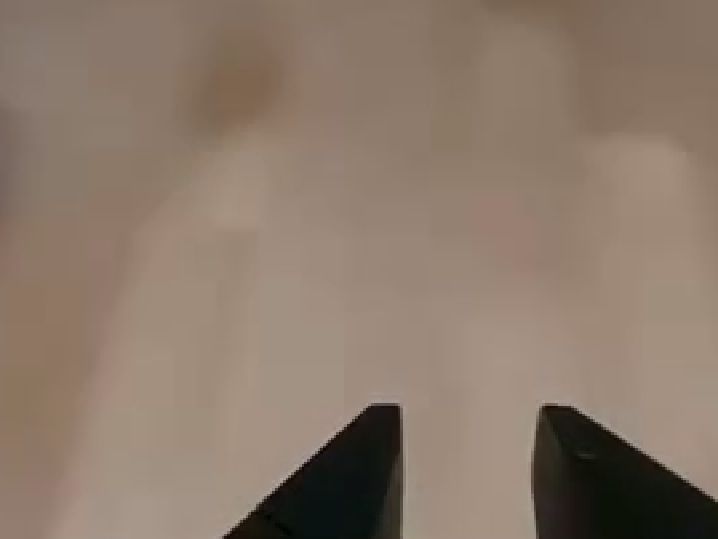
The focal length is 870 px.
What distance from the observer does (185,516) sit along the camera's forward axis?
0.976 feet

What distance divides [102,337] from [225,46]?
176mm

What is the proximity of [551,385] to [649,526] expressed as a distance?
0.799ft

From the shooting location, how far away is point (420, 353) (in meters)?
0.33

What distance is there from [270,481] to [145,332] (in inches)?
3.34

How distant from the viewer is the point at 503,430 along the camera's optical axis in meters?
0.30

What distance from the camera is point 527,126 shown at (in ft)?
1.29

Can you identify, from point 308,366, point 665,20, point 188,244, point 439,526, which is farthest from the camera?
point 665,20

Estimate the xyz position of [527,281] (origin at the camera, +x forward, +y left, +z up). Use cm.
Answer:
(34.1, -6.7, -0.5)

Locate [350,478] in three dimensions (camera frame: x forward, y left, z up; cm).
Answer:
(8.1, 0.1, -2.0)

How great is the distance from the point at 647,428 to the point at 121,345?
20.1cm

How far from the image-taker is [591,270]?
341mm

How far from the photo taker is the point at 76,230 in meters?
0.38

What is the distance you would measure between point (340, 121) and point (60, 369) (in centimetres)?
16.6

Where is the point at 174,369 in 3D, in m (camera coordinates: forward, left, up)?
(0.333, 0.070, -0.039)

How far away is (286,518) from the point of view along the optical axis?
0.07 metres

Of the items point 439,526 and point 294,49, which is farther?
point 294,49

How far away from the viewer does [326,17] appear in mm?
453

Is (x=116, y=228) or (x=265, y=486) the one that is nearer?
(x=265, y=486)

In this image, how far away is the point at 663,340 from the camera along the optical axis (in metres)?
0.32

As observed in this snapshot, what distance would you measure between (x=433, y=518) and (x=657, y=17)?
28.3cm

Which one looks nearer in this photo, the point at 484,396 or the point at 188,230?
the point at 484,396

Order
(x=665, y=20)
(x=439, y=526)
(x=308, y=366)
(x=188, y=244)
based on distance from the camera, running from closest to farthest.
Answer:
(x=439, y=526), (x=308, y=366), (x=188, y=244), (x=665, y=20)
